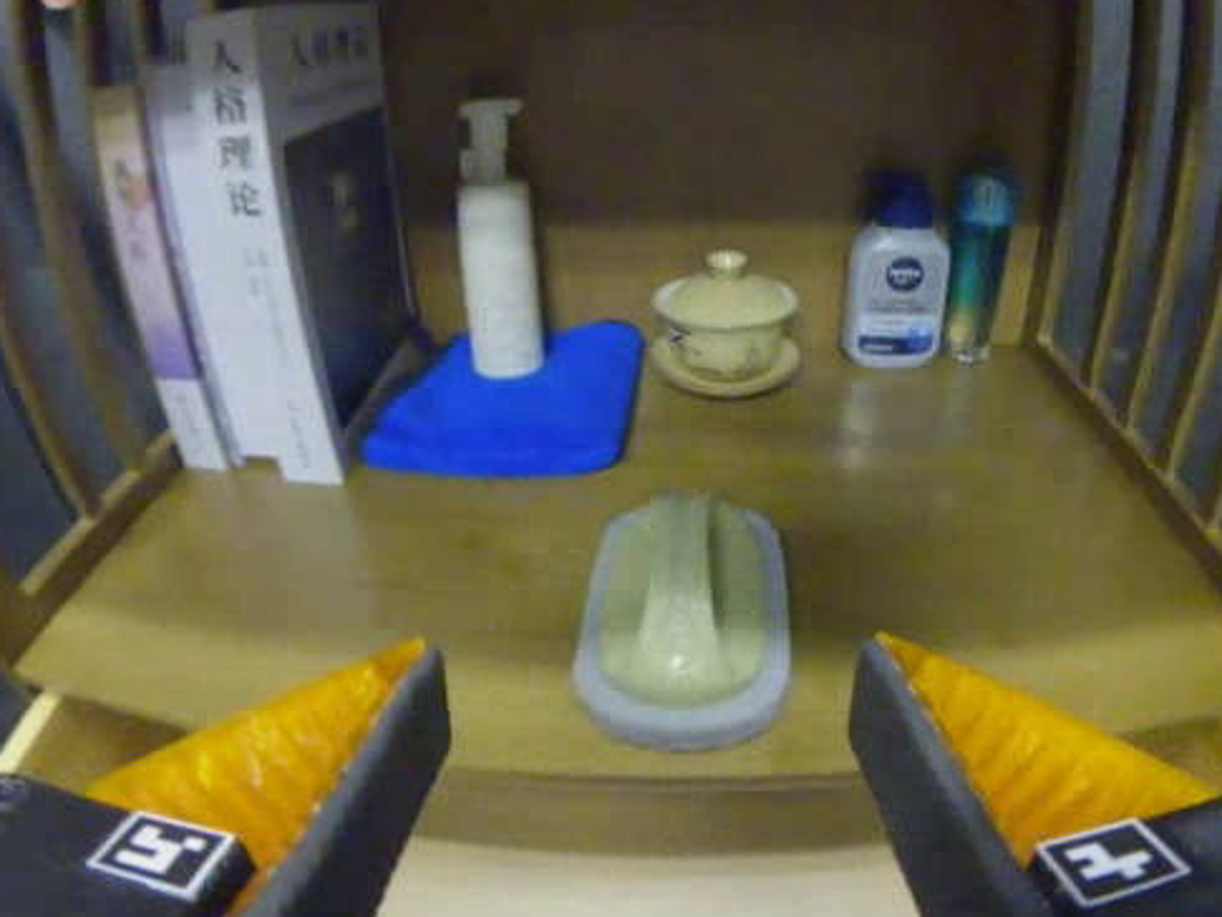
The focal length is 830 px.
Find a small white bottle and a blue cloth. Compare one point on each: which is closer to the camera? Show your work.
Small white bottle: pixel (903, 260), depth ≈ 49.3 cm
Blue cloth: pixel (477, 424), depth ≈ 44.0 cm
Comparison: 44.0 < 49.3
Closer to the camera: blue cloth
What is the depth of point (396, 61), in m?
0.470
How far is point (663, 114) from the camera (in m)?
0.492
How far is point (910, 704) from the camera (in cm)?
12.1
